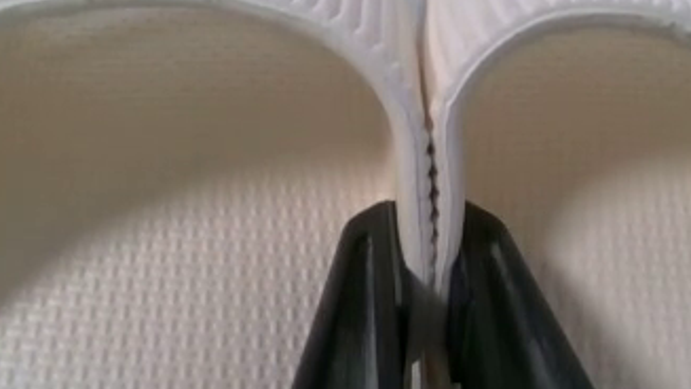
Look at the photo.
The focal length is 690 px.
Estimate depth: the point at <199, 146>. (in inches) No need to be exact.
8 in.

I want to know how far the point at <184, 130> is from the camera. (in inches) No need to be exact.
8 in.

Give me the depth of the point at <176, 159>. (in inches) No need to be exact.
8 in.

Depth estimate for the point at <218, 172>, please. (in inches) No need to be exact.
8 in.

